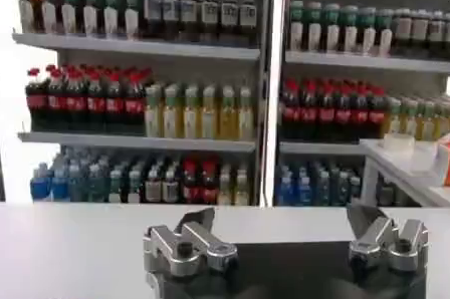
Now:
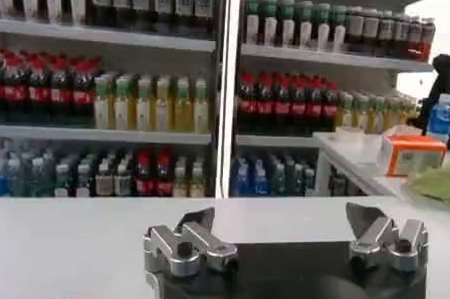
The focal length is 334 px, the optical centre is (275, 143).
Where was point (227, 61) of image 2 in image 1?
[271, 69]
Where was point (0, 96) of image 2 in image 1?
[63, 107]
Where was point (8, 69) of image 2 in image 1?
[70, 82]
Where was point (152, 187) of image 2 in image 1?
[197, 193]
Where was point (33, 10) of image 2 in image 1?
[93, 26]
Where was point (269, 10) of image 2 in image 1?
[313, 16]
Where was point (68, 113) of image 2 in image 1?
[122, 122]
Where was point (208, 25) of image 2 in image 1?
[253, 34]
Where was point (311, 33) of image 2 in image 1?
[357, 38]
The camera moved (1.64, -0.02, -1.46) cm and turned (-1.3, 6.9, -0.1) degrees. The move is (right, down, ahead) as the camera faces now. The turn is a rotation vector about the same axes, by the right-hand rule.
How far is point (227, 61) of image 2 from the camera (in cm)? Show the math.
Same point in image 1: (271, 69)
Lens distortion: small
Corrected for the turn = (271, 69) rotated by (1.3, -6.9, 0.1) degrees = (231, 60)
Disparity in x = 231 − 227 = 4 px, too small to triangulate
Estimated depth ≈ 114.7 cm
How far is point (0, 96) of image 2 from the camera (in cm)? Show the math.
Same point in image 1: (63, 107)
Lens distortion: small
Corrected for the turn = (63, 107) rotated by (1.3, -6.9, 0.1) degrees = (1, 95)
Disparity in x = 1 − 0 = 1 px, too small to triangulate
Estimated depth ≈ 115.5 cm
